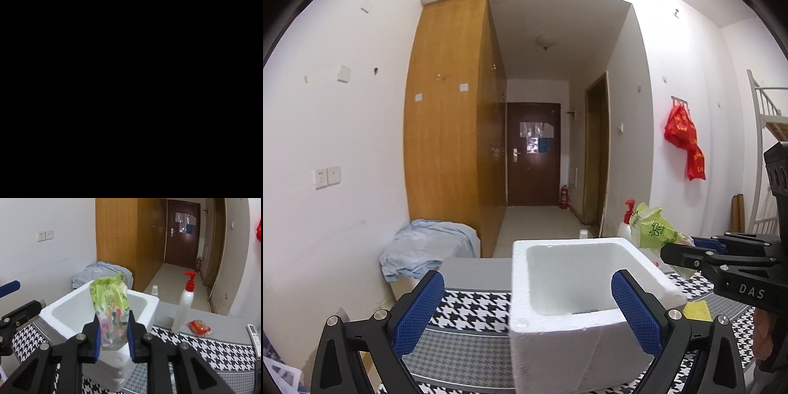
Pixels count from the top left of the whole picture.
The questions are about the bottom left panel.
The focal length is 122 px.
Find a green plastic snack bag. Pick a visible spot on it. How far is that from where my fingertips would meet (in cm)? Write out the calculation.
Where the fingertips would meet: at (115, 315), depth: about 12.9 cm
Green plastic snack bag: at (109, 297), depth: about 11.5 cm
Ahead = object depth - fingertip depth = 11.5 - 12.9 = -1.4 cm
Right of the fingertips: about -0.5 cm
Down from the fingertips: about -2.1 cm
Distance = sqrt(ahead^2 + right^2 + down^2) = sqrt((-1.4)^2 + (-0.5)^2 + (-2.1)^2) = 2.6 cm
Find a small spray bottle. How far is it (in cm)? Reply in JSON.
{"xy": [154, 290], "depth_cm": 36.7}
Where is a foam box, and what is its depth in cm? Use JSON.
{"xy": [66, 329], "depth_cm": 16.4}
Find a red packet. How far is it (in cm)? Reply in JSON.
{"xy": [198, 327], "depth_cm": 32.0}
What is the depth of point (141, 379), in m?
0.213
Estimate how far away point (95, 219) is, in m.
1.487
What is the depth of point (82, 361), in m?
0.066
